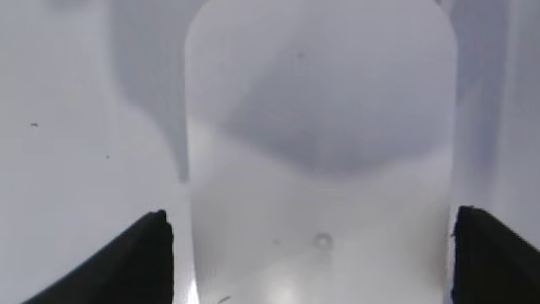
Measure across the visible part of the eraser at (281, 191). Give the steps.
Physical size ≈ 6.1 cm
Opposite edges: (191, 191), (449, 191)
Size in the image = 449 − 191 = 258 px
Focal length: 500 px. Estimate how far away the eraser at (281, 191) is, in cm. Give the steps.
Distance from the camera = focal length × physical size / size in the image = 500 × 6.1 / 258 = 11.8 cm
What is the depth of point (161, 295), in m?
0.110
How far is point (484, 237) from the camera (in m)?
0.102
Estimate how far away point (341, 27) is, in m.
0.113
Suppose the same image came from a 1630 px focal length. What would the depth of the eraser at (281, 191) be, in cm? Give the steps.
Distance from the camera = focal length × physical size / size in the image = 1630 × 6.1 / 258 = 38.5 cm
